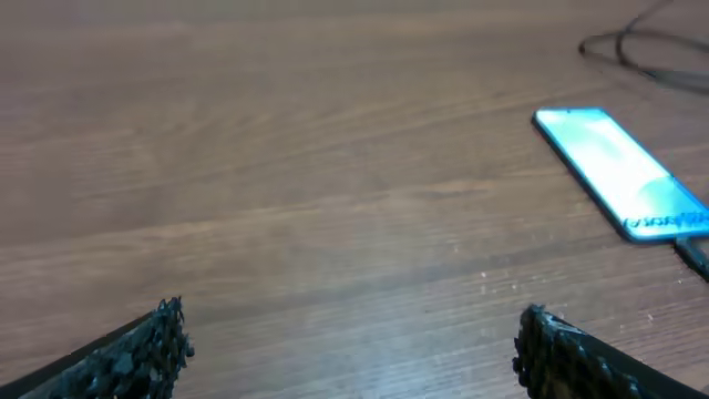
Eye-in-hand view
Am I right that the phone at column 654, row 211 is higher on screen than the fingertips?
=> Yes.
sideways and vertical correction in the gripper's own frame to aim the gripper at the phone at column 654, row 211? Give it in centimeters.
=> Right by 22 cm, down by 5 cm.
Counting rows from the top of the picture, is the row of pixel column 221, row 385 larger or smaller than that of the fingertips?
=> Larger.
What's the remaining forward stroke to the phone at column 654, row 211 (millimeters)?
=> Roughly 162 mm.
